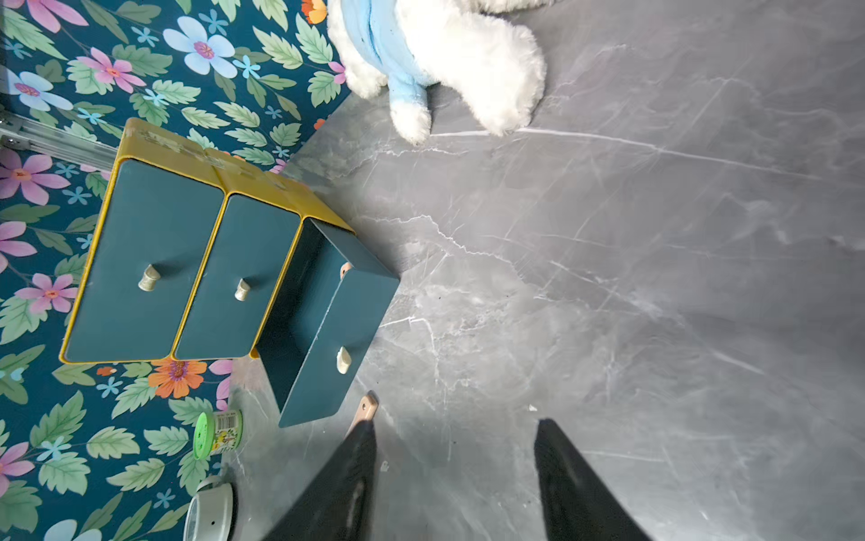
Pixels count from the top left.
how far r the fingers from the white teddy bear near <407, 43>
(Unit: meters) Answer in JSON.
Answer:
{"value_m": 0.307}
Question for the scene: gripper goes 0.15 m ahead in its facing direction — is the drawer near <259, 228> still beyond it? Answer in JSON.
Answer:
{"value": true}
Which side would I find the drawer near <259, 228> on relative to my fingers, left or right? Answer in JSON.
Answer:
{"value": "left"}
